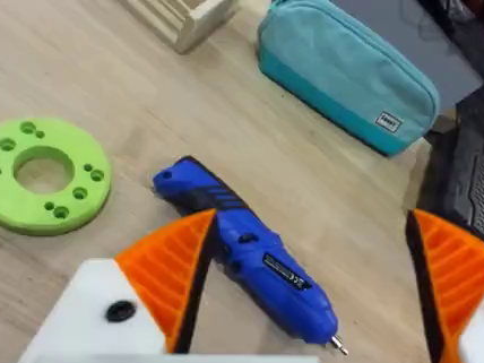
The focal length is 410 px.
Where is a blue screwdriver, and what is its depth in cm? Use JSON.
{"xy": [267, 270], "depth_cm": 34.2}
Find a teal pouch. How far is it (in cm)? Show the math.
Pixel: (327, 58)
Endpoints: (319, 111), (375, 32)
Size in the image = √((375 − 319)² + (111 − 32)²) = 97 px
Physical size ≈ 10.5 cm
Distance from the camera = focal length × physical size ÷ size in the image = 410 × 10.5 ÷ 97 = 44.4 cm
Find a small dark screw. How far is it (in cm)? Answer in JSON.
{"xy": [121, 310], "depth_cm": 13.0}
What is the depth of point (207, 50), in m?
0.44
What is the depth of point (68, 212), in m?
0.30
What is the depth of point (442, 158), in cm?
54.6
